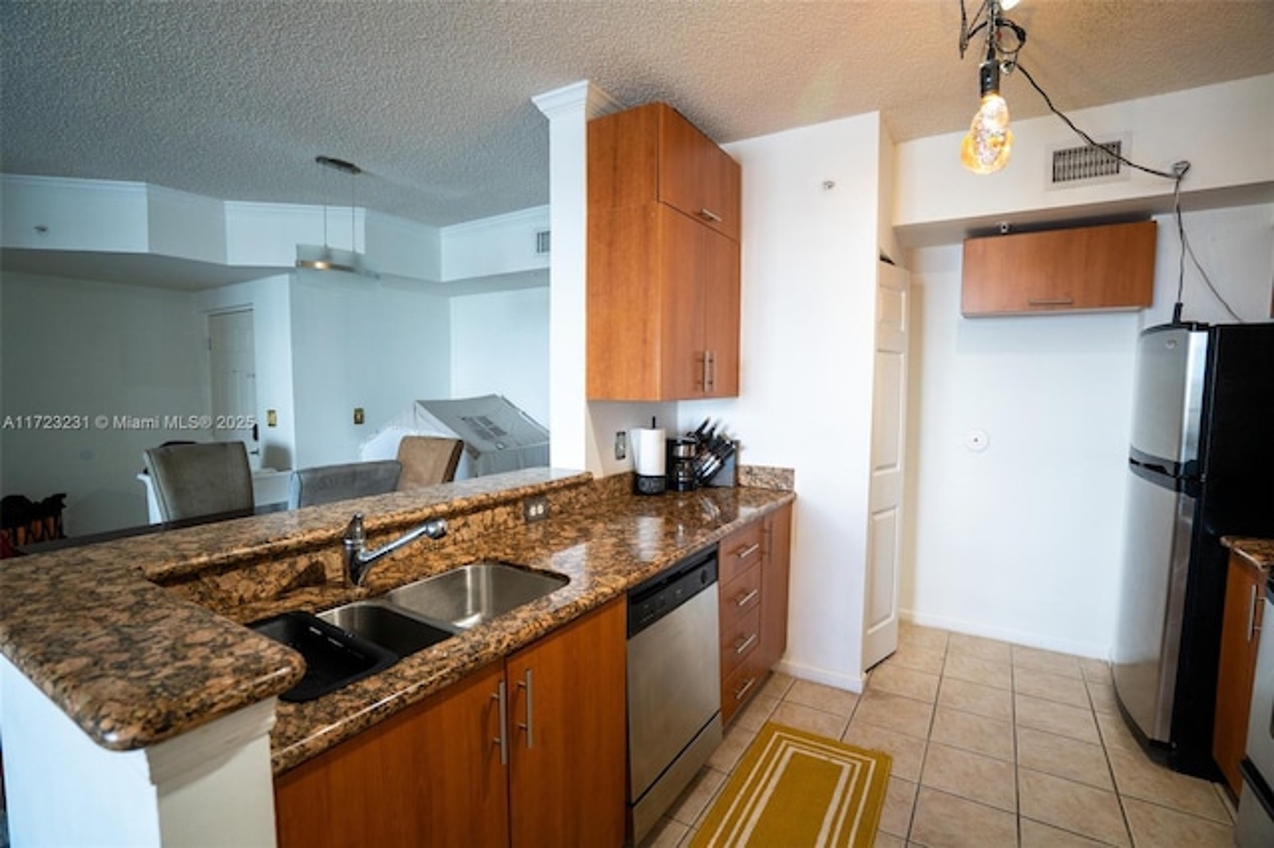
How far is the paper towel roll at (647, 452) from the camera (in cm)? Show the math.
Endpoints: (647, 428), (647, 476)
Physical span: about 22.0 cm
Apparent span = 476 - 428 = 48 px
Focal length: about 590 px
Distance = focal length * physical span / apparent span = 590 * 22.0 / 48 = 270.4 cm
